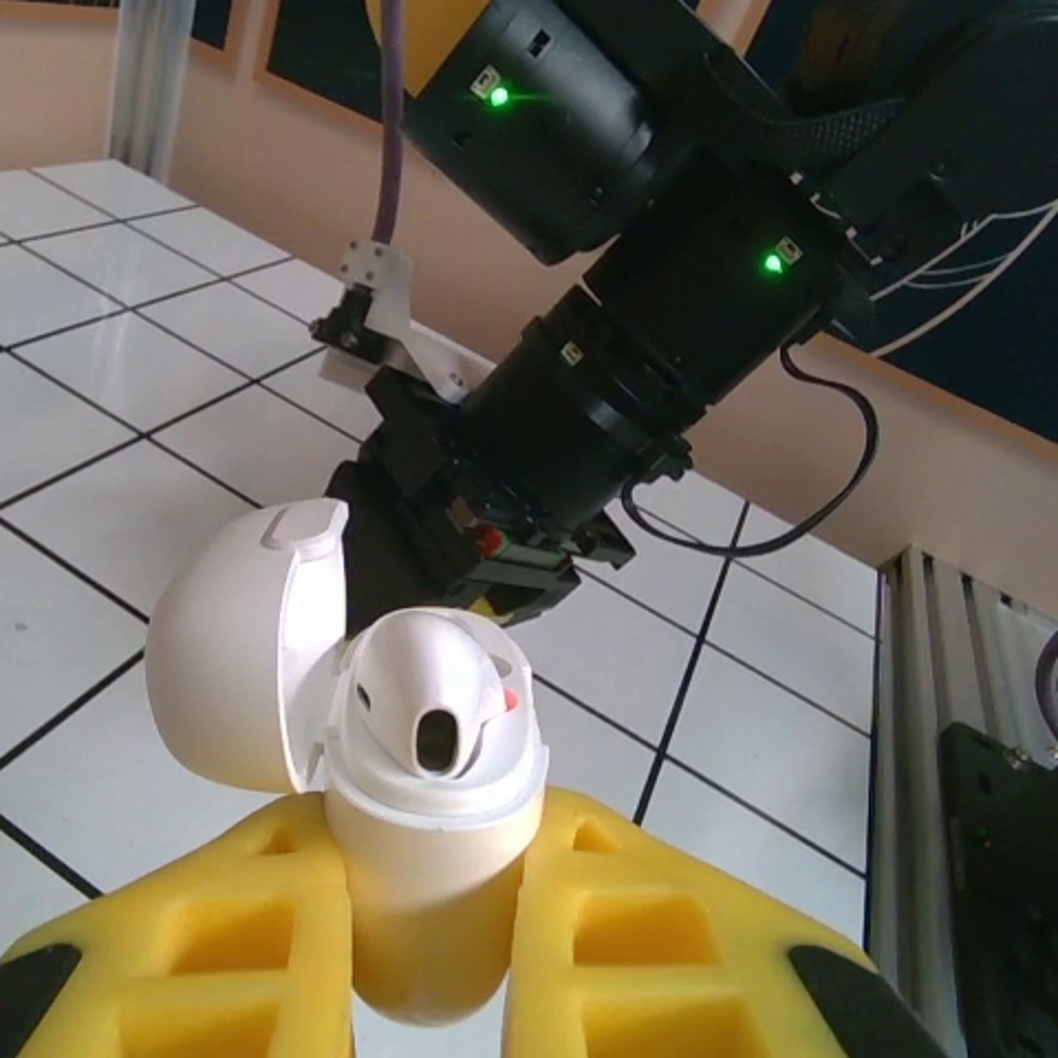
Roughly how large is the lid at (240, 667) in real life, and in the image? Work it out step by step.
Physical size ≈ 2.7 cm
Edge pixels: (219, 781), (269, 510)
Size in the image = sqrt((269 - 219)^2 + (781 - 510)^2) = 276 px
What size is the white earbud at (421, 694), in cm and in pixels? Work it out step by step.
Physical size ≈ 1.2 cm
Edge pixels: (376, 740), (475, 642)
Size in the image = sqrt((475 - 376)^2 + (740 - 642)^2) = 139 px
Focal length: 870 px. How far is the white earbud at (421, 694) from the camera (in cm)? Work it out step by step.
Distance from the camera = focal length * physical size / size in the image = 870 * 1.2 / 139 = 7.5 cm
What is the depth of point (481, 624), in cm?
9.0
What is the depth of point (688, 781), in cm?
38.4
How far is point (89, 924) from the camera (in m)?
0.065
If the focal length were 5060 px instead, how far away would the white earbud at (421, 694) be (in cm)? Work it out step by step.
Distance from the camera = focal length * physical size / size in the image = 5060 * 1.2 / 139 = 43.7 cm
